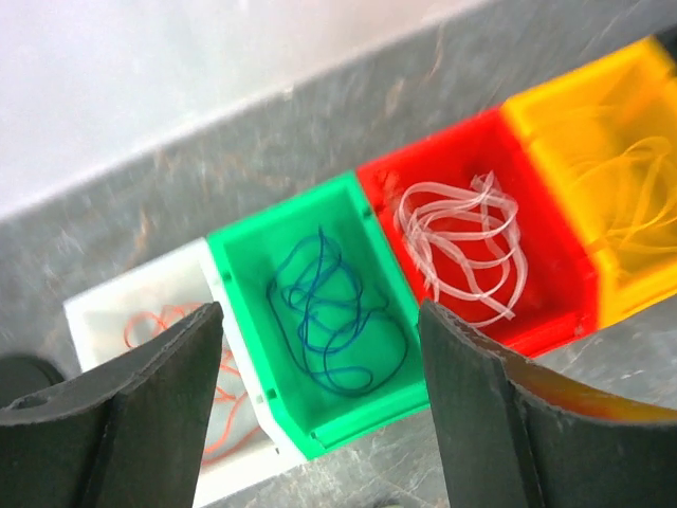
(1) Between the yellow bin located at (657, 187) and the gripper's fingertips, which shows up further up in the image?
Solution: The yellow bin located at (657, 187).
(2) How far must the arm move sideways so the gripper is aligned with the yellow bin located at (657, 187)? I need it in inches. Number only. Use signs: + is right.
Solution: 10.8
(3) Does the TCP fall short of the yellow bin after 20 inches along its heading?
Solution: No.
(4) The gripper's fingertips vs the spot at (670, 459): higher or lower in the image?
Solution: Higher.
